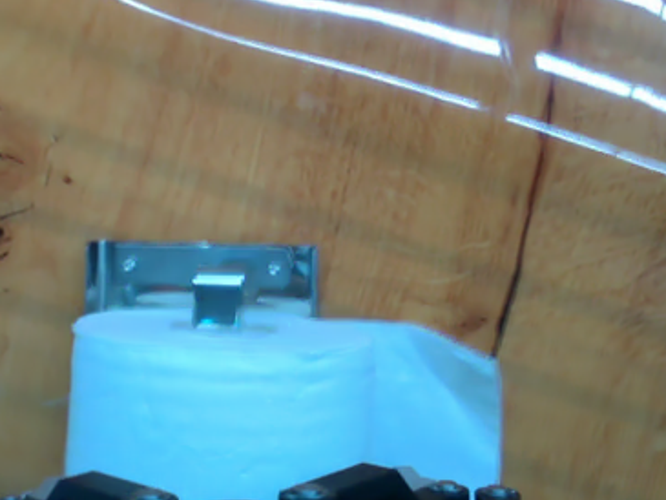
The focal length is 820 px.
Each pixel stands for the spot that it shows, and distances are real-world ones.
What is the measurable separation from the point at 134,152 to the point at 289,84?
77mm

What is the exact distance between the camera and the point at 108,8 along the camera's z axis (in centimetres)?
36.1

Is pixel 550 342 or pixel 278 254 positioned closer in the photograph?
pixel 278 254

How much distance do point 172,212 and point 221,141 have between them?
0.04m

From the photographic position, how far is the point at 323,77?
374 mm

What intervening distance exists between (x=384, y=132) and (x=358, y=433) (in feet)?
0.49

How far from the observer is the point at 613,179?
0.39 m

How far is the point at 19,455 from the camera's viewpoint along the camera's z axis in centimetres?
35.8

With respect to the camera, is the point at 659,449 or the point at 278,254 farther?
the point at 659,449

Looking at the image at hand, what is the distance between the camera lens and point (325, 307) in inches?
14.77

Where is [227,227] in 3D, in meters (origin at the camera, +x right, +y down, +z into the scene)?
(-0.048, -0.010, 0.370)

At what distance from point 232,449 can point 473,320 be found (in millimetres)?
163

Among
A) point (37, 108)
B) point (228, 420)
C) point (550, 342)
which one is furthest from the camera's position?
point (550, 342)

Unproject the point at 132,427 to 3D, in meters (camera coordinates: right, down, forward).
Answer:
(-0.063, 0.056, 0.254)

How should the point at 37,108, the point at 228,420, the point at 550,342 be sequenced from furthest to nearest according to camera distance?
the point at 550,342, the point at 37,108, the point at 228,420

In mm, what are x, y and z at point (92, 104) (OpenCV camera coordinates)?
(-108, -65, 361)

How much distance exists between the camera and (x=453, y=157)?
382 millimetres

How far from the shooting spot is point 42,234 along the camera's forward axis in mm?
359

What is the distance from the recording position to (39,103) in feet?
1.17

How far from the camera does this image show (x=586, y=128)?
39.0 centimetres

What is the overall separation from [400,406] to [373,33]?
16.8 centimetres

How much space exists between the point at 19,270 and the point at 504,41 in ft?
0.80

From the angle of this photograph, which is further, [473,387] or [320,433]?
[473,387]
